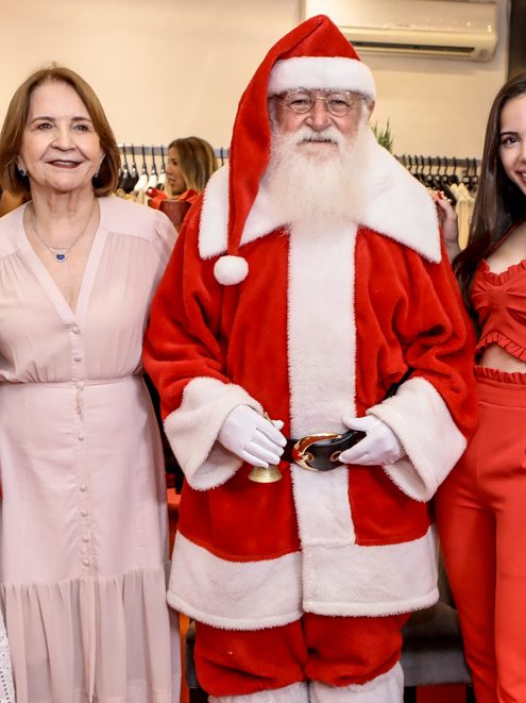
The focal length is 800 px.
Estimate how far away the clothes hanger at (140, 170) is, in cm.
502.7
